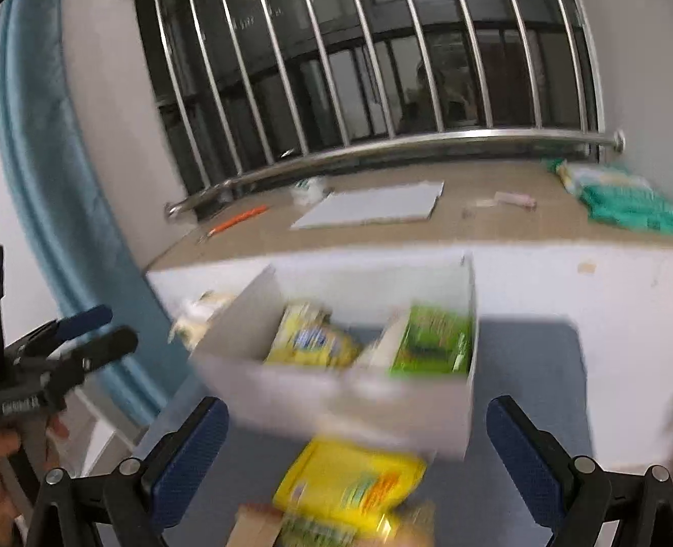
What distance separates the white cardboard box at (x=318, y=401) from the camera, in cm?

about 26.0 cm

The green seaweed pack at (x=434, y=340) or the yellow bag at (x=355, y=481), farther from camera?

the green seaweed pack

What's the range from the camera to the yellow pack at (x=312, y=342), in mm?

about 348 mm

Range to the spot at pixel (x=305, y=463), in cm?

about 26.4 cm

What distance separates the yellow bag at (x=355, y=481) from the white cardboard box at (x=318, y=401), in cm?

about 7.9 cm

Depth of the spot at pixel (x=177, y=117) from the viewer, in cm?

about 83.5 cm

